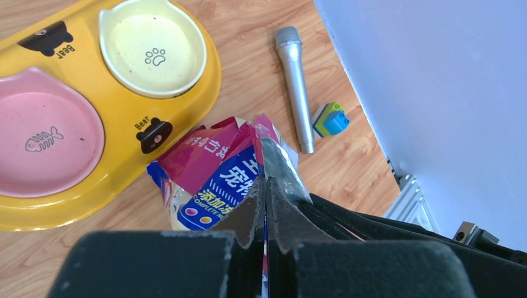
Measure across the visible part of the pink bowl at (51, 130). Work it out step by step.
True size ≈ 12.4 cm
Edge pixels: (52, 77), (52, 194)
Apparent size = 194 - 77 = 117 px
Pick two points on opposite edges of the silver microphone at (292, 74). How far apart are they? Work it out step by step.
True size ≈ 22.9 cm
Edge pixels: (286, 26), (302, 152)
Apparent size = √((302 - 286)² + (152 - 26)²) = 127 px
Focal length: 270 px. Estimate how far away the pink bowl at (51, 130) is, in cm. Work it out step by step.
Depth = focal length × true size / apparent size = 270 × 12.4 / 117 = 28.6 cm
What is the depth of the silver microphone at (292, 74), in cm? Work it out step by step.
Depth = focal length × true size / apparent size = 270 × 22.9 / 127 = 48.7 cm
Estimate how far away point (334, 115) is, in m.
0.487
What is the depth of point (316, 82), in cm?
55.8
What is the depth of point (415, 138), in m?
0.660
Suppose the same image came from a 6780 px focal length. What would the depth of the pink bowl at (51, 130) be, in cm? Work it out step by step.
Depth = focal length × true size / apparent size = 6780 × 12.4 / 117 = 718.6 cm
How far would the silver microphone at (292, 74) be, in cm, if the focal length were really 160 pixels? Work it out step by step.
Depth = focal length × true size / apparent size = 160 × 22.9 / 127 = 28.9 cm
